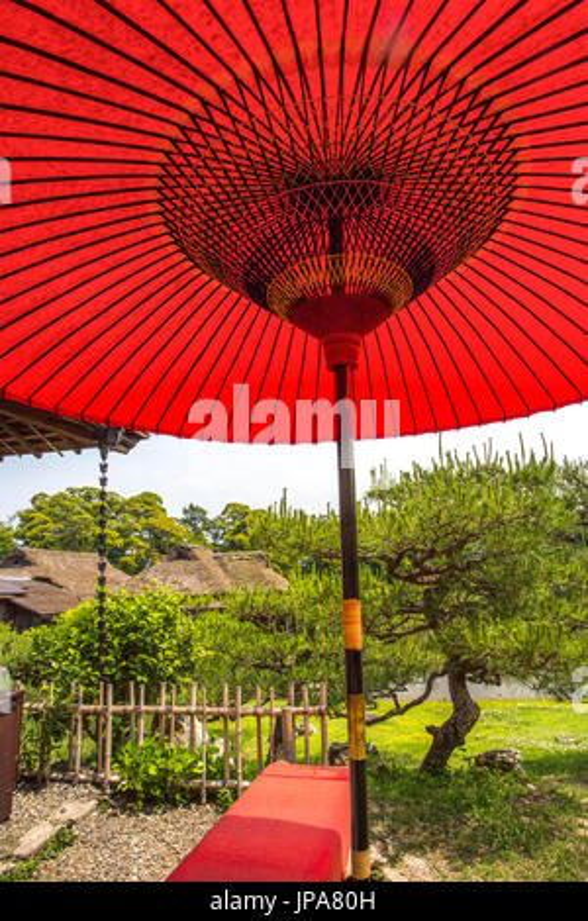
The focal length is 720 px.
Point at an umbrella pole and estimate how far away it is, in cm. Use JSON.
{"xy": [353, 631], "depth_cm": 199.9}
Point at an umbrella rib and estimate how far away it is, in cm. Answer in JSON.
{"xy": [102, 334], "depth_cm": 223.9}
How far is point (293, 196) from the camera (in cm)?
188.4
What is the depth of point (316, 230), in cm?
195.0
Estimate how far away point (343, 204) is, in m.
1.889
